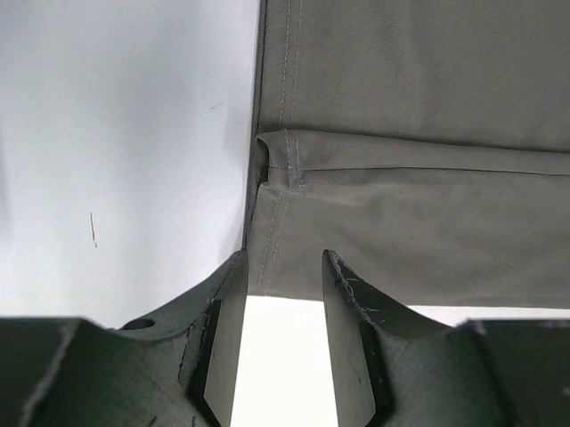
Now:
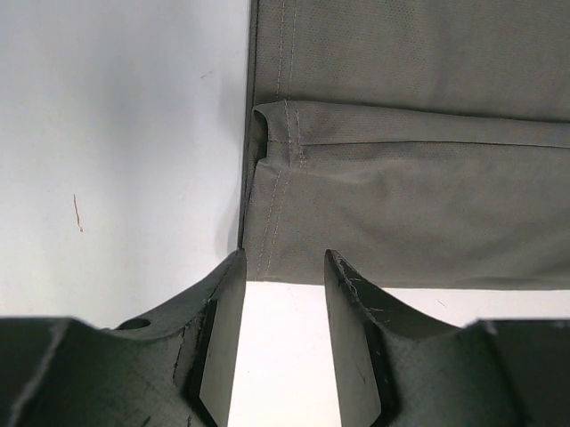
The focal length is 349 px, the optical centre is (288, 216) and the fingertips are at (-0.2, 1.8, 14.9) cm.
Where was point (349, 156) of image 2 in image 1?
[344, 180]
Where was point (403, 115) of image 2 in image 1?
[395, 143]
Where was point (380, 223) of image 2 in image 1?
[375, 243]
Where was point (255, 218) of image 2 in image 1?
[256, 236]
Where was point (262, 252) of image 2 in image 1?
[263, 268]
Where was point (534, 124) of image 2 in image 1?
[518, 153]
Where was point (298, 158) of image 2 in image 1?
[297, 183]
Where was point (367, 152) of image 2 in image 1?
[361, 177]
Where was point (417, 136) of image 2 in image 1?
[408, 163]
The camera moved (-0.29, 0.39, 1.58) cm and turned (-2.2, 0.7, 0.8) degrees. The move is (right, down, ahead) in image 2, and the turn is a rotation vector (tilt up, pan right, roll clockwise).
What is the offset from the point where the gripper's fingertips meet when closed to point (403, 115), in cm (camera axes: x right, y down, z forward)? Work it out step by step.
In image 1: (395, 143)
Lens distortion: small
Without the rotation = (395, 143) rotated by (2.2, -0.7, -0.8) degrees = (390, 128)
Parallax in x = 390 - 403 = -13 px
Pixels from centre = 390 - 288 = 102 px
Depth = (focal length * move right - pixels from centre * move ahead) / parallax = (349 * (-0.29) - 102 * 1.58) / (-13) = (-101.21 - 161.16) / (-13) = -262.37 / (-13) = 20.2 cm
Right of the camera = (x - centre x) * depth / focal length = (403 - 288) * 20.2 / 349 = 6.7 cm
Down from the camera = (y - centre y) * depth / focal length = (115 - 216) * 20.2 / 349 = -5.8 cm
From the fingertips = (right, down, depth) - fingertips = (6.7, -5.8, 20.2) - (-0.2, 1.8, 14.9) = (6.9, -7.6, 5.3) cm
Would the fingertips close on that exact spot? no
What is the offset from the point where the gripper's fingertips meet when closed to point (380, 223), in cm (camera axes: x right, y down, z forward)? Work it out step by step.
In image 1: (375, 243)
Lens distortion: small
Without the rotation = (375, 243) rotated by (2.2, -0.7, -0.8) degrees = (371, 228)
Parallax in x = 371 - 380 = -9 px, too small to triangulate
Estimated depth ≈ 23.2 cm
Right of the camera = (x - centre x) * depth / focal length = (380 - 288) * 23.2 / 349 = 6.1 cm
Down from the camera = (y - centre y) * depth / focal length = (223 - 216) * 23.2 / 349 = 0.5 cm
From the fingertips = (right, down, depth) - fingertips = (6.1, 0.5, 23.2) - (-0.2, 1.8, 14.9) = (6.3, -1.3, 8.3) cm
Would the fingertips close on that exact spot? no
